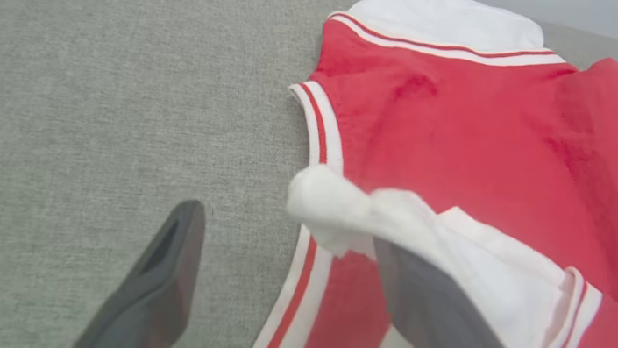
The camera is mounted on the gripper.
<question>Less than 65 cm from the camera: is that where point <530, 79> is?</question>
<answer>Yes</answer>
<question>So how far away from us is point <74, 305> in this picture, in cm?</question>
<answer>14.6 cm</answer>
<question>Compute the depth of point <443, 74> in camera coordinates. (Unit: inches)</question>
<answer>10.3 in</answer>
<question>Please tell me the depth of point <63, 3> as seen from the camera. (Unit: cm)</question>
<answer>23.6 cm</answer>
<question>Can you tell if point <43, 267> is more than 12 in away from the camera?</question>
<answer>No</answer>
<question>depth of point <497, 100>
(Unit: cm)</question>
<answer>26.1 cm</answer>
